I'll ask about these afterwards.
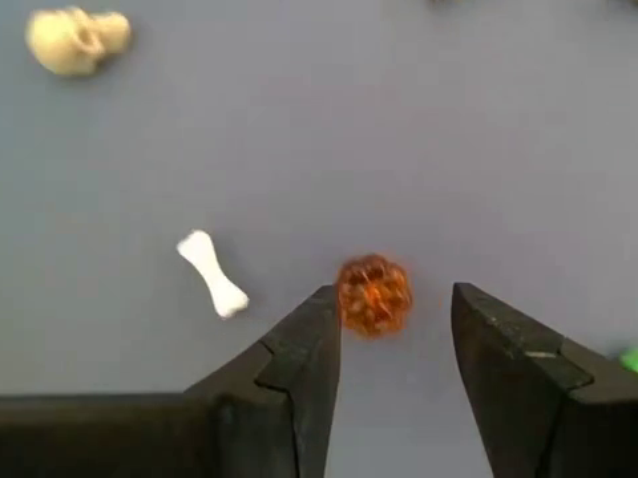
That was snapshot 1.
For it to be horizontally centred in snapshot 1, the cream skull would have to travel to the right.
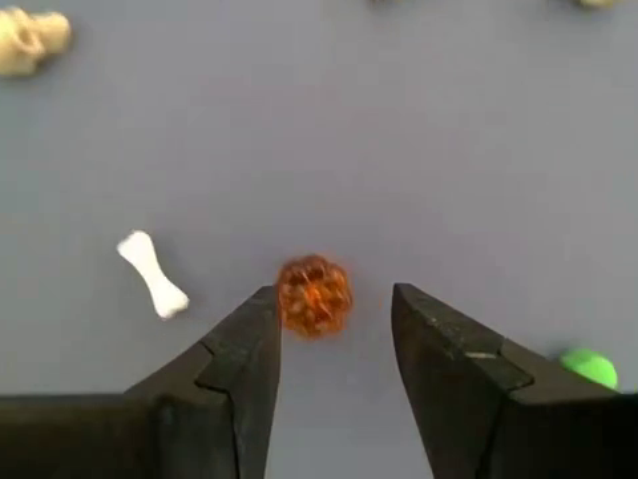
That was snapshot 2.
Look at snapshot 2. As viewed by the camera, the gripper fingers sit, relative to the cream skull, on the right.
